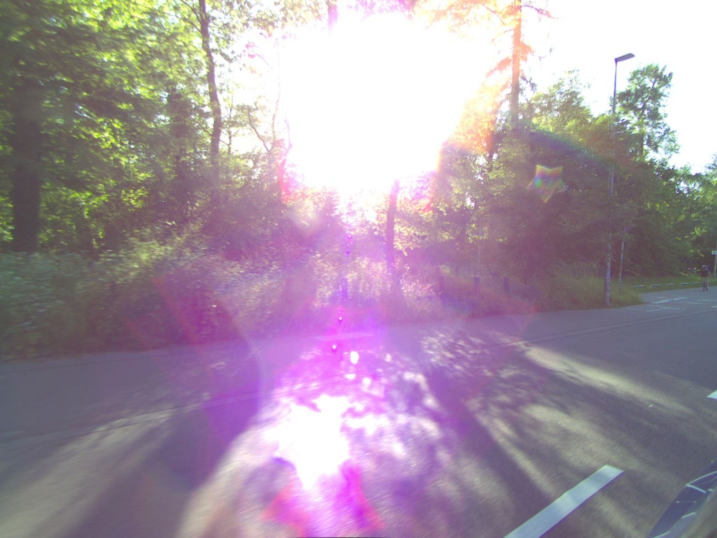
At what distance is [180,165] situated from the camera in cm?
1382

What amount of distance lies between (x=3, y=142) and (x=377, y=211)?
9.27 m

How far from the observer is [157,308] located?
7.04 m

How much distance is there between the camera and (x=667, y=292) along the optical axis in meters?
23.4

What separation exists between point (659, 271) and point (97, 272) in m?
43.4

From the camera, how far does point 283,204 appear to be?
2241 centimetres

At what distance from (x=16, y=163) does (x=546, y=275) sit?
1493cm

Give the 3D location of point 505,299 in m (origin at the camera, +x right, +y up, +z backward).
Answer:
(4.01, -0.80, -12.30)

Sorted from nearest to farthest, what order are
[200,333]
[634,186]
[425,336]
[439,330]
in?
[200,333] → [425,336] → [439,330] → [634,186]

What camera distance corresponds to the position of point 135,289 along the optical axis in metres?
6.87

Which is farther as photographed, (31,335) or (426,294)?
(426,294)

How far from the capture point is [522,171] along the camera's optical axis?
15188mm

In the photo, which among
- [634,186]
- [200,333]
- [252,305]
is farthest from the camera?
[634,186]

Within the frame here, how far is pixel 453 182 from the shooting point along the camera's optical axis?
618 inches

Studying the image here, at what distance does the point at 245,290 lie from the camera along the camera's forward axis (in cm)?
821

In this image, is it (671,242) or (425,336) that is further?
(671,242)

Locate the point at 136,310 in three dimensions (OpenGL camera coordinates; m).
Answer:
(-3.47, -0.63, -6.83)

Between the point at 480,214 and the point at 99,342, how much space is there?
1340 cm

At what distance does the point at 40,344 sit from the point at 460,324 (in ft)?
25.4

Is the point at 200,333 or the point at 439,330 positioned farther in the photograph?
the point at 439,330

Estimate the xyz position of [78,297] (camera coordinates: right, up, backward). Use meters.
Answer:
(-4.27, -0.41, -6.65)

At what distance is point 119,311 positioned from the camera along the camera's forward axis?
6525 millimetres

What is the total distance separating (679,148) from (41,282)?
195ft
